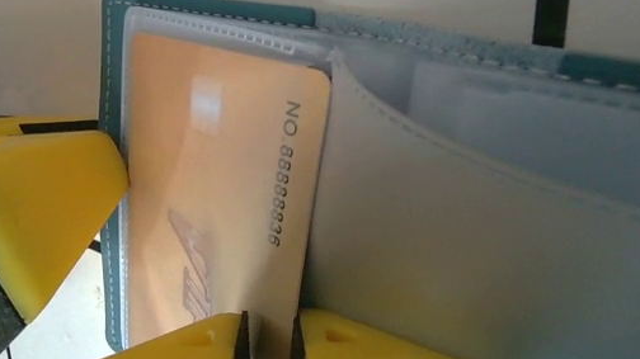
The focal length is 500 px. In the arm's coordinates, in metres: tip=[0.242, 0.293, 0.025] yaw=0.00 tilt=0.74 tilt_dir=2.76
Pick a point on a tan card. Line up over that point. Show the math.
Tan card: at (227, 124)
Where the gripper would land: (268, 337)
Gap right in the picture ≈ -0.008 m
Gap up in the picture ≈ 0.039 m
Picture right, in the arm's axes = (cos(yaw), sin(yaw)) = (cos(0.00), sin(0.00)) = (1.000, 0.000)
Picture up, in the arm's axes = (-sin(yaw), cos(yaw)) = (0.000, 1.000)
Move = gap right * picture right + gap up * picture up = -0.008 * (1.000, 0.000) + 0.039 * (0.000, 1.000) = (-0.008, 0.039) m
Goal = tip + move = (0.242, 0.293) + (-0.008, 0.039) = (0.234, 0.332) m
Length of the move = sqrt((-0.008)^2 + 0.039^2) = 0.040 m
Lined up to begin with (within 0.02 m)? 0.040 >= 0.02, so no
